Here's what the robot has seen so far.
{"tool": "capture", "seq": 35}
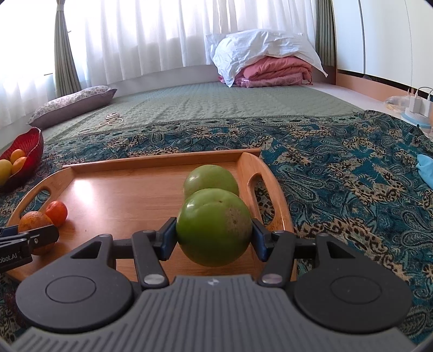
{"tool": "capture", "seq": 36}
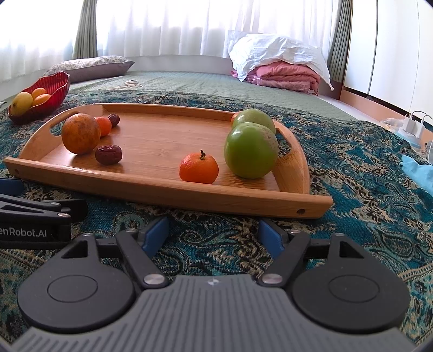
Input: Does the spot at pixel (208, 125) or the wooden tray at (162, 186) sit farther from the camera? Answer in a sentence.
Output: The spot at pixel (208, 125) is further away.
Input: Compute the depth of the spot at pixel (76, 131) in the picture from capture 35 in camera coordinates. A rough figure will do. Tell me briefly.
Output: Estimated at 0.66 m.
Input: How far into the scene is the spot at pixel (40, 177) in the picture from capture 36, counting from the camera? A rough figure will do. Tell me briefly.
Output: Around 0.16 m.
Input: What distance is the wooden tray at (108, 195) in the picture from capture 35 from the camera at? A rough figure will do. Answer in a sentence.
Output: I'd estimate 0.27 m.
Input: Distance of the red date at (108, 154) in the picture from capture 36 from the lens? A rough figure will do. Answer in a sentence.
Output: It's about 0.20 m away.
